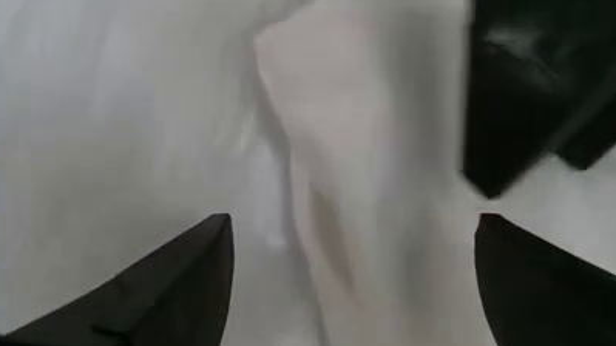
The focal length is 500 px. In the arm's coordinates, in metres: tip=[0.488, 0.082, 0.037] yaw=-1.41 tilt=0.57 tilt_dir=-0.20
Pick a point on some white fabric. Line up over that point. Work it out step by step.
White fabric: pixel (362, 57)
Spot straight below the gripper: (316, 238)
Gap right in the image ≈ 0.013 m
Gap up in the image ≈ 0.055 m
Image right, in the arm's axes = (cos(yaw), sin(yaw)) = (cos(-1.41), sin(-1.41)) = (0.160, -0.987)
Image up, in the arm's axes = (-sin(yaw), cos(yaw)) = (0.987, 0.160)
Move = gap right * image right + gap up * image up = 0.013 * (0.160, -0.987) + 0.055 * (0.987, 0.160) = (0.056, -0.004) m
New position = tip + move = (0.488, 0.082) + (0.056, -0.004) = (0.544, 0.078) m
Length of the move = sqrt(0.056^2 + (-0.004)^2) = 0.056 m
Lined up before the move (within 0.02 m)? 0.056 >= 0.02, so no
